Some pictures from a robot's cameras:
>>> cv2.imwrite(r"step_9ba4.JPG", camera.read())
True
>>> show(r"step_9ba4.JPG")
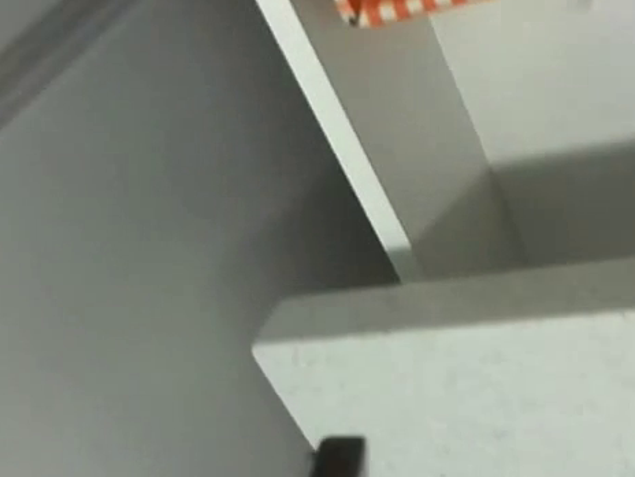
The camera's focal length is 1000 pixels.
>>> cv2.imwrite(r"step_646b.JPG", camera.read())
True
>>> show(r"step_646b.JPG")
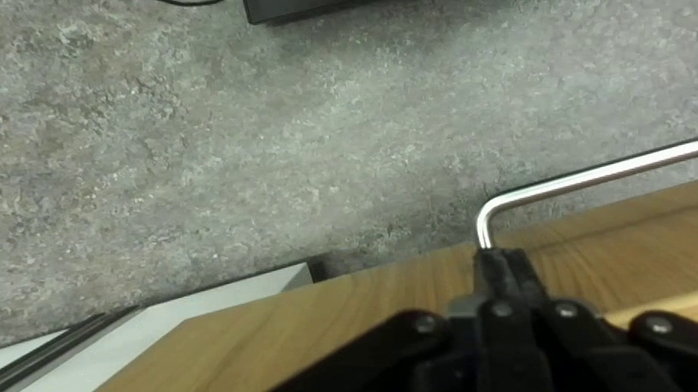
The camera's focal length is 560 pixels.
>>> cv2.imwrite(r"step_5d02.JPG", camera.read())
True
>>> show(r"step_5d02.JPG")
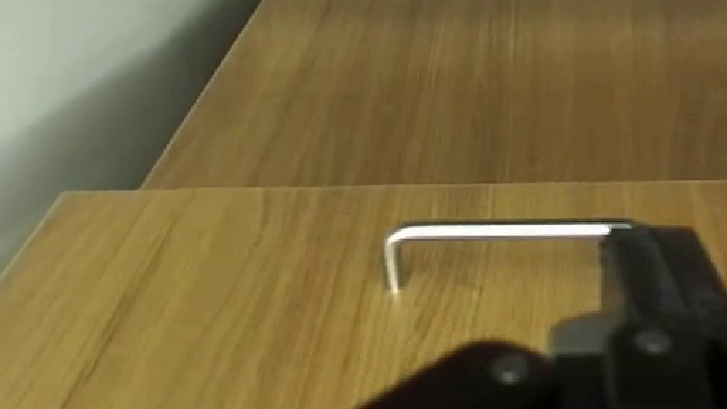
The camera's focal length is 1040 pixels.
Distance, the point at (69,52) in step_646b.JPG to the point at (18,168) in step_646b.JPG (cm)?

24.1

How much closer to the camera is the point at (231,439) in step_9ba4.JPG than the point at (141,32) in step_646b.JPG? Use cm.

54.0

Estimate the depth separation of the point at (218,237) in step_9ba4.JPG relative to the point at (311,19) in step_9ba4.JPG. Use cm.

11.8

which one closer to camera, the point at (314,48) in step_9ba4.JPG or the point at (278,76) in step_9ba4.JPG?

point at (314,48) in step_9ba4.JPG

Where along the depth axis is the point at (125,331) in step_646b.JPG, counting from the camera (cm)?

81.5

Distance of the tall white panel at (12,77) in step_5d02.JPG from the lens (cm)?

60.9

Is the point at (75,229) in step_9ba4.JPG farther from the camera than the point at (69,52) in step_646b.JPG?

No.

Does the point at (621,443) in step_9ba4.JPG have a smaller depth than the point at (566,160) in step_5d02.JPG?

Yes.

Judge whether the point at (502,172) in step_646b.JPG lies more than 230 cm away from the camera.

No.

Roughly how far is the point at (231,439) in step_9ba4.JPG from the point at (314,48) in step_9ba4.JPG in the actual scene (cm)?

20.7

